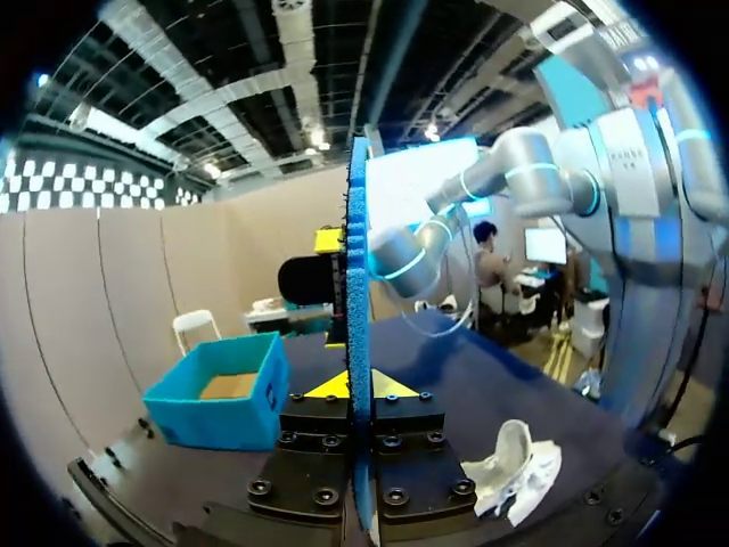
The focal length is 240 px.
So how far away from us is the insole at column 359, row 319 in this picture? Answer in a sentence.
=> The scene depth at the insole at column 359, row 319 is 0.08 metres.
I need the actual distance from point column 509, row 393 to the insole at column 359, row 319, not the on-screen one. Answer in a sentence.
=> The distance separating point column 509, row 393 and the insole at column 359, row 319 is roughly 0.54 metres.
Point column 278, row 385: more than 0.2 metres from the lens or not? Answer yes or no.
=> Yes.
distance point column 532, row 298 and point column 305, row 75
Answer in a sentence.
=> Taking depth into account, point column 532, row 298 and point column 305, row 75 are 5.06 metres apart.
